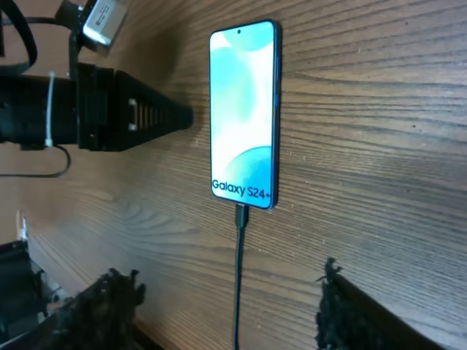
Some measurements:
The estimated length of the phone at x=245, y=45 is 15.5 cm.
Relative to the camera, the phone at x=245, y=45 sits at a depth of 26.6 cm.
